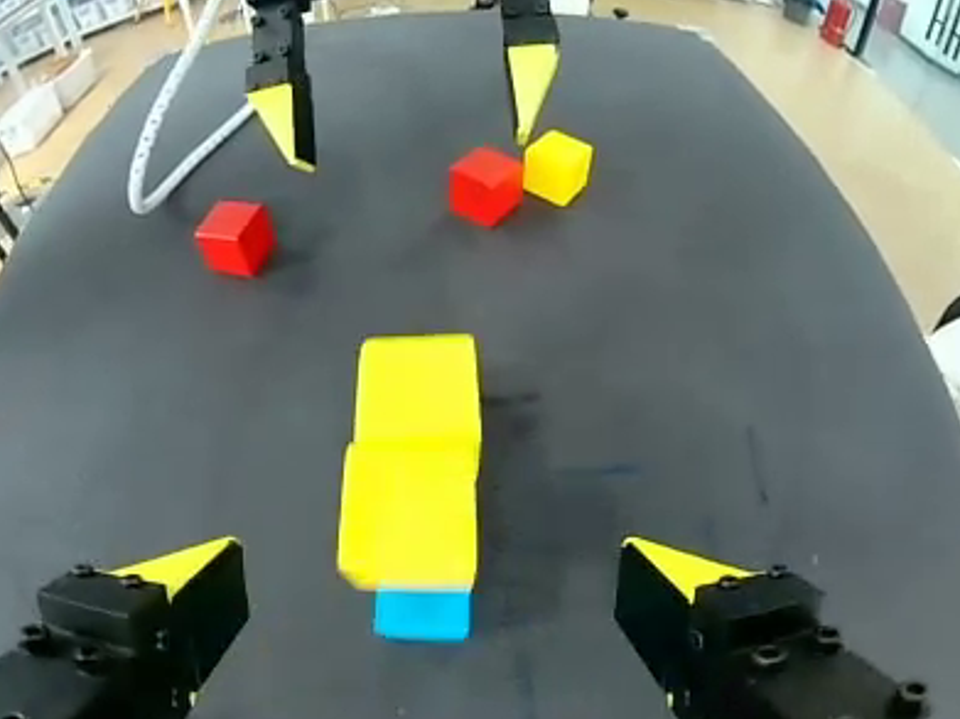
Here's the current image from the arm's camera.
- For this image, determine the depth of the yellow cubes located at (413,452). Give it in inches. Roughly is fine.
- The estimated depth of the yellow cubes located at (413,452) from the camera is 5 inches.
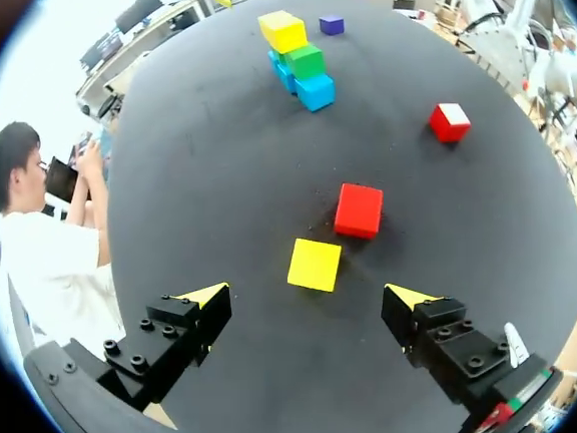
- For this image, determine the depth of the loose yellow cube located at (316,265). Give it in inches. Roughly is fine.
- The estimated depth of the loose yellow cube located at (316,265) from the camera is 5 inches.
